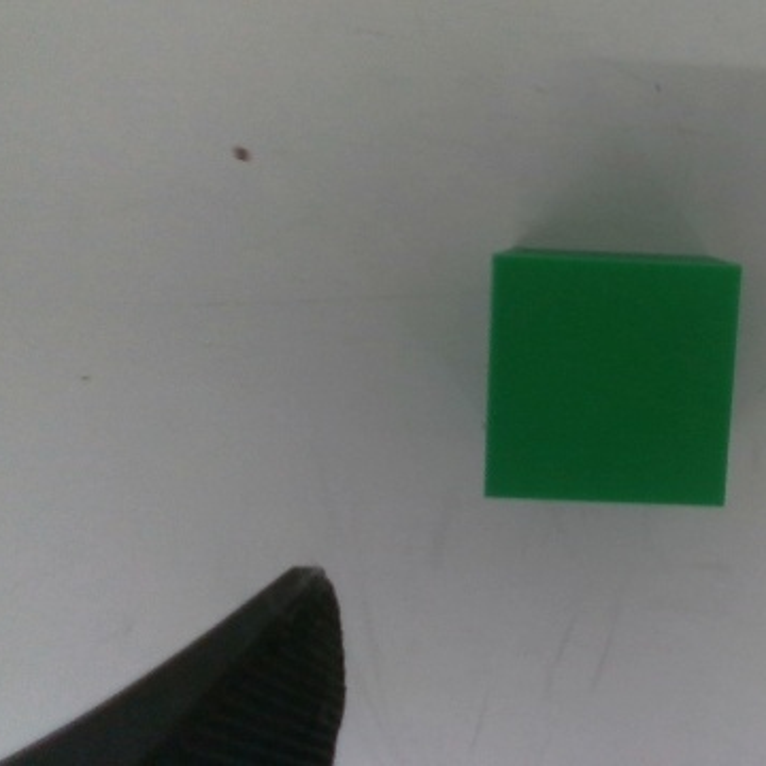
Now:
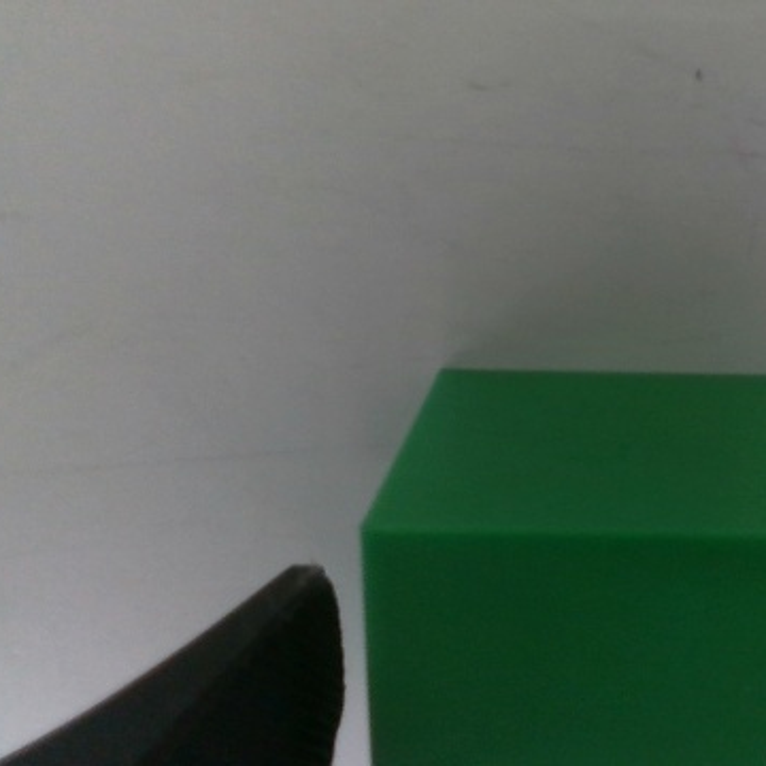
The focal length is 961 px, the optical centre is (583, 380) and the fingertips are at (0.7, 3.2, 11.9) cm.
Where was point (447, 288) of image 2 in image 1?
[518, 200]
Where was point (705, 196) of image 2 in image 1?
[661, 153]
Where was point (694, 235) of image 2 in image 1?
[655, 174]
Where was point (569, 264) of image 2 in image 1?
[586, 189]
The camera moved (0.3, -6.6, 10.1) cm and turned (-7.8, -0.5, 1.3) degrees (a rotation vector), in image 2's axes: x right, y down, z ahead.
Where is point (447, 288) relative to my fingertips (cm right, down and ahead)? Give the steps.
Match in image 1: (518, 200)
Lens distortion: small
With the camera's turn undone = (518, 200) rotated by (7.8, 0.5, -1.3) degrees = (519, 62)
Disparity in y = 62 - 288 = -226 px
Pixels from centre = 62 - 380 = -318 px
Depth = (focal length · move down - pixels from centre · move ahead) / disparity = (961 · (-6.6) - (-318) · 10.1) / (-226) = (-6342.6 - (-3211.8)) / (-226) = -3130.8 / (-226) = 13.9 cm
Right of the camera = (x - centre x) · depth / focal length = (447 - 583) · 13.9 / 961 = -2.0 cm
Down from the camera = (y - centre y) · depth / focal length = (288 - 380) · 13.9 / 961 = -1.3 cm
From the fingertips = (right, down, depth) - fingertips = (-2.0, -1.3, 13.9) - (0.7, 3.2, 11.9) = (-2.7, -4.5, 2.0) cm
Between the fingers? no
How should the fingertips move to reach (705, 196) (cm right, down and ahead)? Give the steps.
Match in image 1: (661, 153)
Lens distortion: small
With the camera's turn undone = (661, 153) rotated by (7.8, 0.5, -1.3) degrees = (666, 7)
Disparity in y = 7 - 196 = -189 px
Pixels from centre = 7 - 380 = -373 px
Depth = (focal length · move down - pixels from centre · move ahead) / disparity = (961 · (-6.6) - (-373) · 10.1) / (-189) = (-6342.6 - (-3767.3)) / (-189) = -2575.3 / (-189) = 13.6 cm
Right of the camera = (x - centre x) · depth / focal length = (705 - 583) · 13.6 / 961 = 1.7 cm
Down from the camera = (y - centre y) · depth / focal length = (196 - 380) · 13.6 / 961 = -2.6 cm
From the fingertips = (right, down, depth) - fingertips = (1.7, -2.6, 13.6) - (0.7, 3.2, 11.9) = (1.0, -5.8, 1.7) cm
Between the fingers? no
